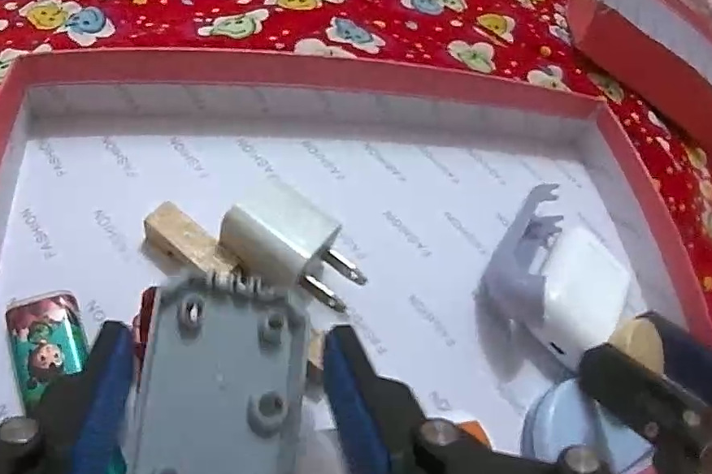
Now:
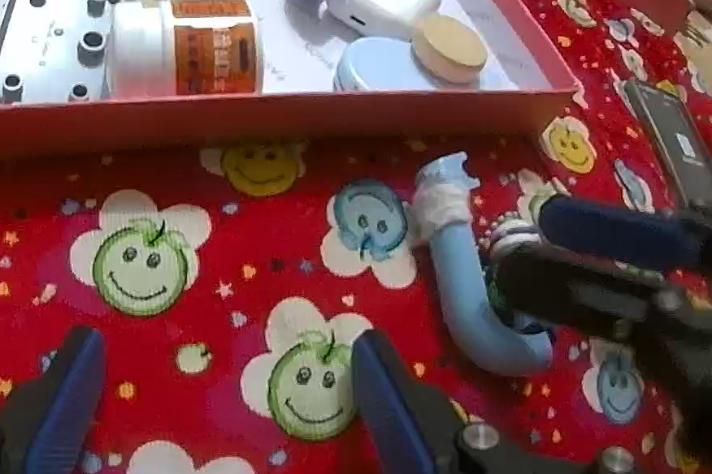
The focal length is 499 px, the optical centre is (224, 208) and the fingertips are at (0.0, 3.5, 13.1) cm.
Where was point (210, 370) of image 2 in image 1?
out of view
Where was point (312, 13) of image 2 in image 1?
[504, 324]
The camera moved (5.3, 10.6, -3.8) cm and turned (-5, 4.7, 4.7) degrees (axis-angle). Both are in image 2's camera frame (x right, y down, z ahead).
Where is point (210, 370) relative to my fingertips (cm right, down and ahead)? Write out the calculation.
Match in image 1: out of view, so can't triangulate
Estimated depth ≈ 12.7 cm
Right of the camera ≈ -0.4 cm
Down from the camera ≈ 4.3 cm
Offset = (right, down, depth) − fingertips = (-0.4, 4.3, 12.7) − (0.0, 3.5, 13.1) = (-0.4, 0.8, -0.4) cm
Would closing now pinch that exact spot? yes
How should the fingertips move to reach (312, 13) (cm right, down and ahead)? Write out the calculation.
Match in image 1: (504, 324)
Lens distortion: too large to triangulate
Estimated depth ≈ 20.8 cm
Right of the camera ≈ 3.9 cm
Down from the camera ≈ -8.7 cm
Offset = (right, down, depth) − fingertips = (3.9, -8.7, 20.8) − (0.0, 3.5, 13.1) = (3.9, -12.2, 7.7) cm
Would closing now pinch that exact spot? no
